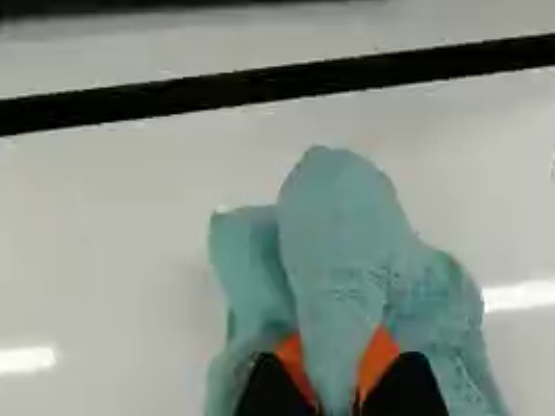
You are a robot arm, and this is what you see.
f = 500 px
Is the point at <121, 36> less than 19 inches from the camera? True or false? True.
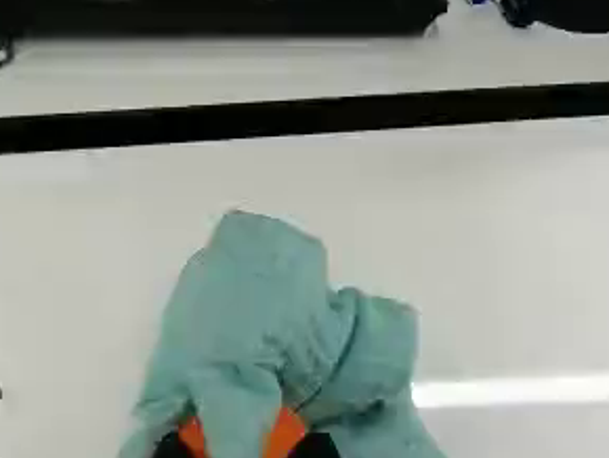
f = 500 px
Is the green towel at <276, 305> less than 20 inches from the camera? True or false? True.
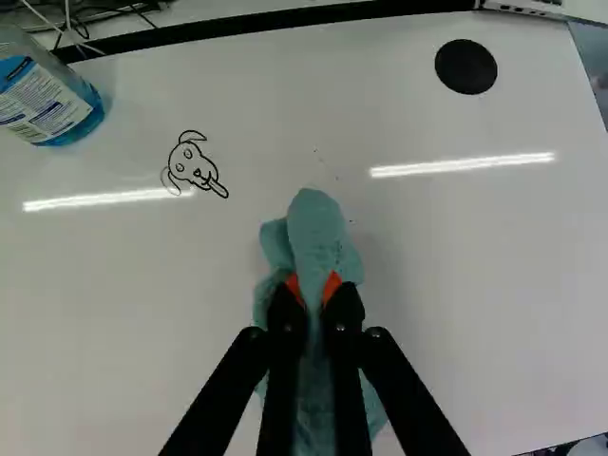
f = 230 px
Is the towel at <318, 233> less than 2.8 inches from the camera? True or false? False.
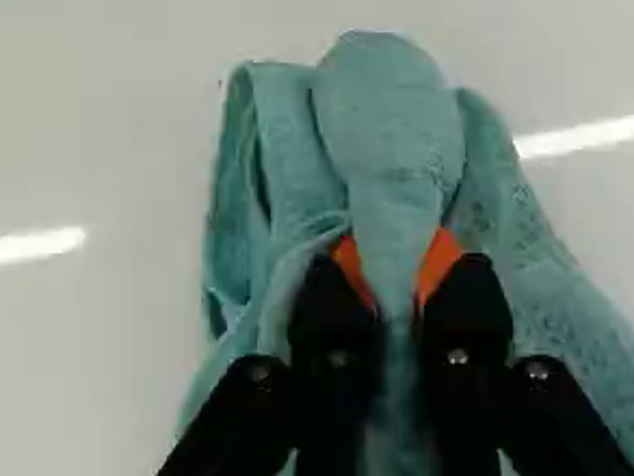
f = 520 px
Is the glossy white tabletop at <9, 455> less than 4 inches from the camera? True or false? False.
